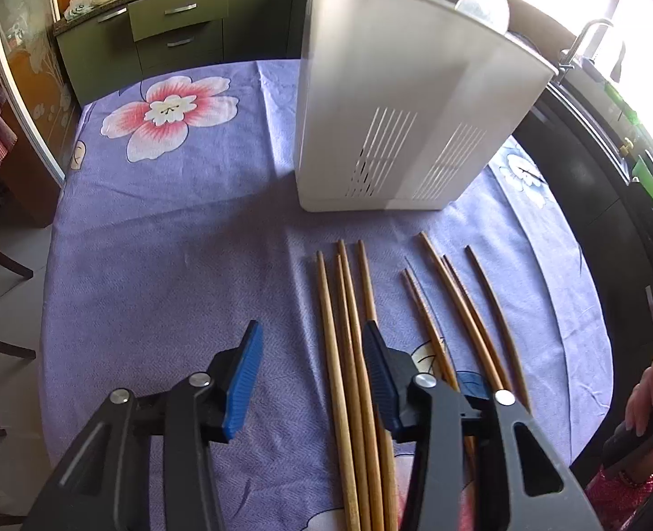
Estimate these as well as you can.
**closer to camera: point x=238, y=215 or point x=492, y=218? Reply in plain English.**
From the camera's viewpoint, the closer of point x=238, y=215 and point x=492, y=218 is point x=238, y=215.

**How far away from the viewer does point x=336, y=316 sit? Reply in plain English.**
Along the camera's viewing axis, point x=336, y=316 is 6.6 inches out.

**Report the point-to-point distance between point x=225, y=222 and point x=289, y=373. Reply in plain English.**
The real-world distance between point x=225, y=222 and point x=289, y=373 is approximately 4.3 inches.

**Please tell me the depth of point x=225, y=222 as seen from the camera. Reply in plain English.**
The range from the camera to point x=225, y=222 is 7.2 inches.

**How far is point x=442, y=73 from me, looking through this camera? Reply in plain English.**
Point x=442, y=73 is at a depth of 3.8 inches.

**Which one is deeper in the image, point x=289, y=373 or point x=404, y=63? Reply in plain English.**
Of the pair point x=404, y=63 and point x=289, y=373, the one farther out is point x=289, y=373.

**Point x=336, y=316 to point x=404, y=63, how far? Reply in plain English.**
Point x=404, y=63 lies at a distance from point x=336, y=316 of about 5.7 inches.

